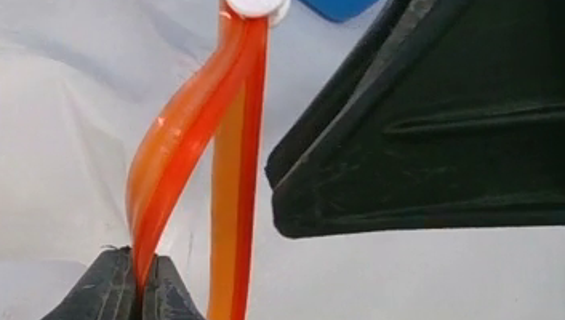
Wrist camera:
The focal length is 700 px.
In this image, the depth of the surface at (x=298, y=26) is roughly five hundred sixty-six millimetres.
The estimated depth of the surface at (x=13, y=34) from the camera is four hundred fifteen millimetres.
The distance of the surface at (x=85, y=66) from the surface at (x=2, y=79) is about fifty-six millimetres.
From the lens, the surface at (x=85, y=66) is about four hundred twenty-eight millimetres away.
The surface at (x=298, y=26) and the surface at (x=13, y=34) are two hundred thirty-five millimetres apart.
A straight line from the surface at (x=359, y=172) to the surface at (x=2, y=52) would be three hundred two millimetres long.
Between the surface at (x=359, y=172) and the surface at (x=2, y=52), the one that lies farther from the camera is the surface at (x=2, y=52).
